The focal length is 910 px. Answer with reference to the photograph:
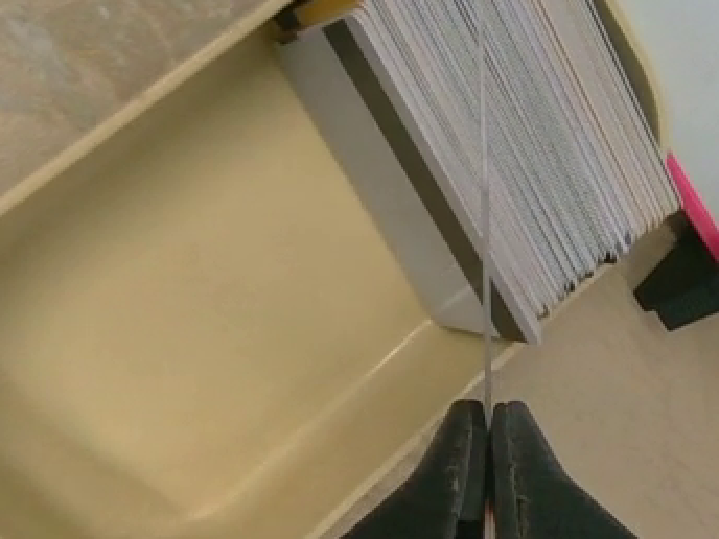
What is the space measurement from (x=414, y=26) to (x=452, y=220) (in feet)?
0.15

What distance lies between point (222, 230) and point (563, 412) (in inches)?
4.77

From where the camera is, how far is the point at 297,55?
225mm

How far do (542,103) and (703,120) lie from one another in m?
0.07

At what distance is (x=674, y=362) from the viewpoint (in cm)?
29.5

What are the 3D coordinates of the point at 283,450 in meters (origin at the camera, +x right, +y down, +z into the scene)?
(-0.020, 0.050, 0.254)

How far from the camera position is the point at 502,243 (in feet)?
0.68

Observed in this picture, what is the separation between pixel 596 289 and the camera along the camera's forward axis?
0.28 metres

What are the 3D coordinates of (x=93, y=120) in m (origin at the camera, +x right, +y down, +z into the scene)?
(-0.063, -0.035, 0.233)

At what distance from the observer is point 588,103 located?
0.21 meters

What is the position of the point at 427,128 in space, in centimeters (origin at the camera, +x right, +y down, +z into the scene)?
(1.5, -3.0, 20.0)

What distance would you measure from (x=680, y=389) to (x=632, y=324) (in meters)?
0.03

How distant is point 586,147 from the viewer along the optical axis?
0.21 m

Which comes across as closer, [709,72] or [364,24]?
[364,24]

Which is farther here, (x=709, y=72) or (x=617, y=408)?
(x=617, y=408)

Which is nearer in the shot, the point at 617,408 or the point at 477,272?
the point at 477,272

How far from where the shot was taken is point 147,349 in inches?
9.45

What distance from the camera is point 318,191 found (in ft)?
0.81

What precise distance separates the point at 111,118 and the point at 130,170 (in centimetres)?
2.1

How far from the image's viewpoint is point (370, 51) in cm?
19.5

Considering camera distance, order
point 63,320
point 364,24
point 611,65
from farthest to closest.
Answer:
point 63,320 → point 611,65 → point 364,24

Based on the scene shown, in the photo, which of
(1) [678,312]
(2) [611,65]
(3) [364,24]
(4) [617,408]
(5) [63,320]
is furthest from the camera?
(4) [617,408]

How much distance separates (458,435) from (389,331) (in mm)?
136
